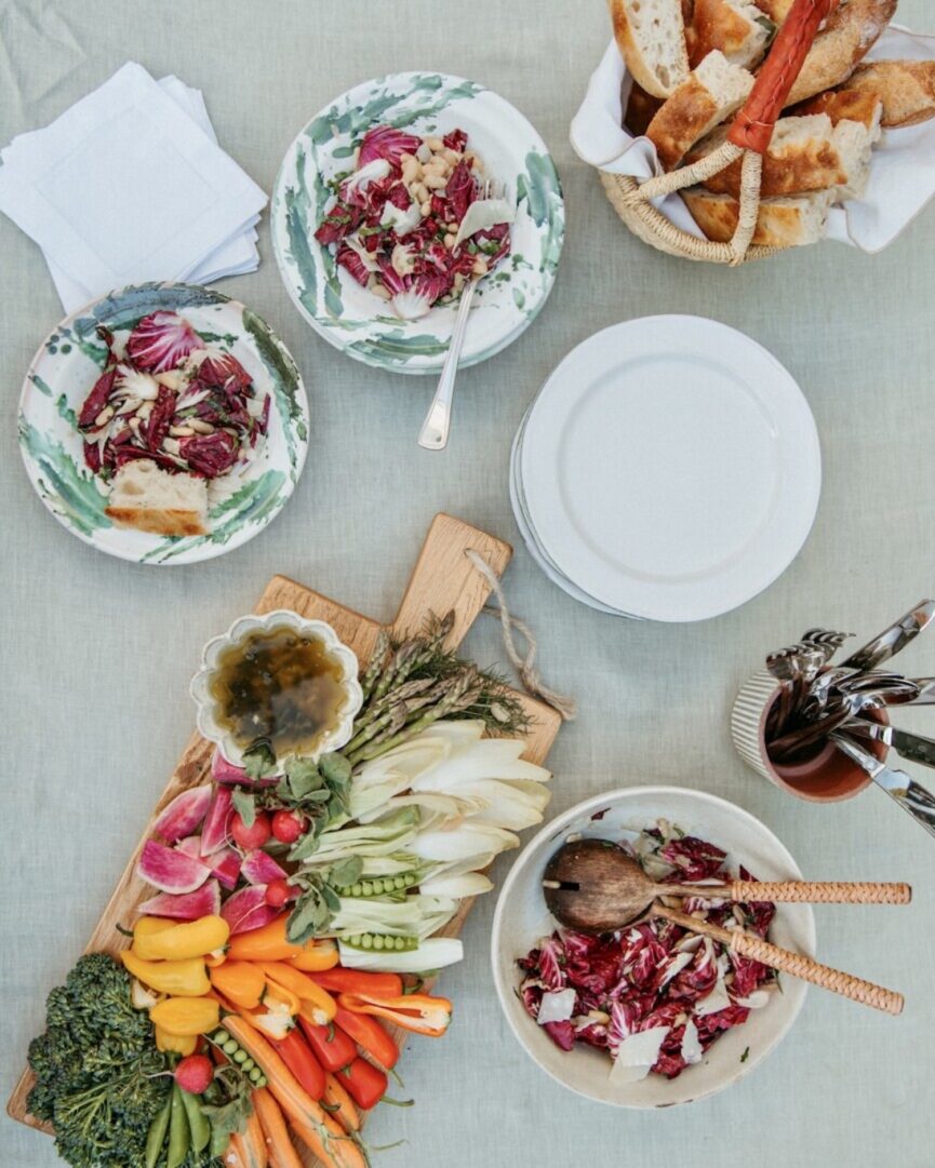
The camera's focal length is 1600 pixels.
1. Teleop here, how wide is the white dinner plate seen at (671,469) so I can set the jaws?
0.24 m
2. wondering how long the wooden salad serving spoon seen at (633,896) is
0.29 m
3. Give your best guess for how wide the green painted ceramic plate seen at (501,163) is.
0.23 m
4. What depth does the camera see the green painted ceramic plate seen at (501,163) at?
1.23 m
